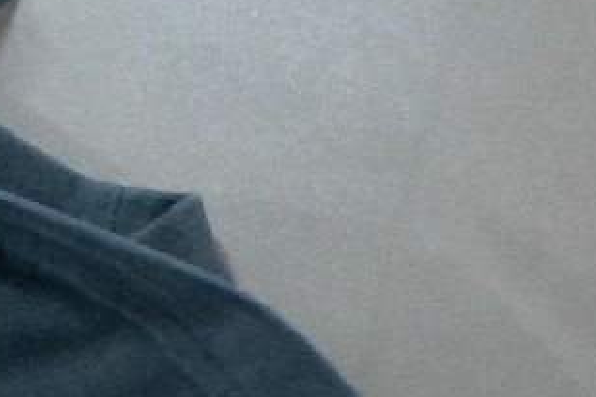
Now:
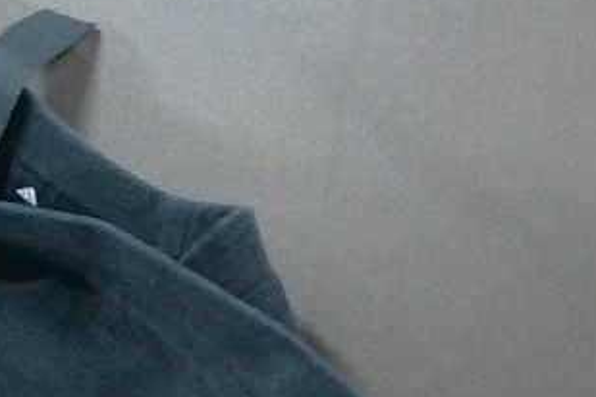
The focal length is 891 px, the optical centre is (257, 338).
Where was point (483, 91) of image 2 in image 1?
[594, 144]
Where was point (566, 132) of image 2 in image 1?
out of view
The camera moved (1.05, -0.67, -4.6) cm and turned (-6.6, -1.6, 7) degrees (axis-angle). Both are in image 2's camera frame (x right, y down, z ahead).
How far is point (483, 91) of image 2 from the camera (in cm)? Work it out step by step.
In image 1: (594, 144)
Lens distortion: small
Without the rotation = (594, 144) rotated by (6.6, 1.6, -7) degrees = (601, -13)
Parallax in x = 601 - 483 = 118 px
Pixels from centre = 601 - 257 = 344 px
Depth = (focal length * move right - pixels from centre * move ahead) / parallax = (891 * 1.05 - 344 * (-4.6)) / 118 = (935.55 - (-1582.4)) / 118 = 2517.95 / 118 = 21.3 cm
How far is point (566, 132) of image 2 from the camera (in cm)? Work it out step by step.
In image 1: out of view, so can't triangulate
Estimated depth ≈ 21.0 cm
